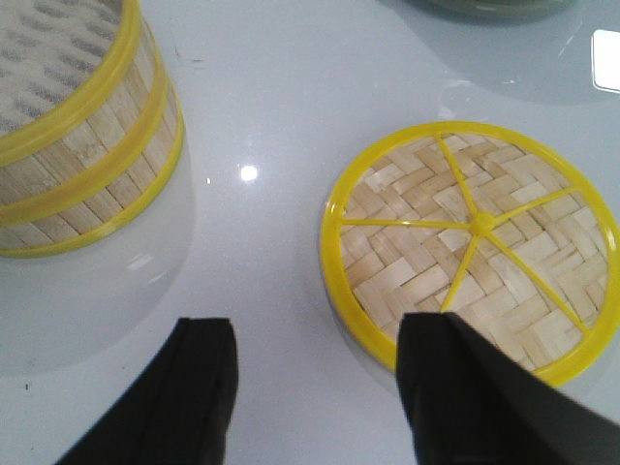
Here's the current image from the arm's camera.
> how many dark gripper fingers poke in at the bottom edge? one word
Two
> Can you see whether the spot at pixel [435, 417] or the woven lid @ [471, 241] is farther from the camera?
The woven lid @ [471, 241] is more distant.
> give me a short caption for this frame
A round woven lid lies beside a matching basket on a shiny pale surface.
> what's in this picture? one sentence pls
A gripper's dark fingers reach in over a glossy grey surface holding a yellow-trimmed woven disc and a yellow-banded woven container, with part of a dark rounded object at the top edge.
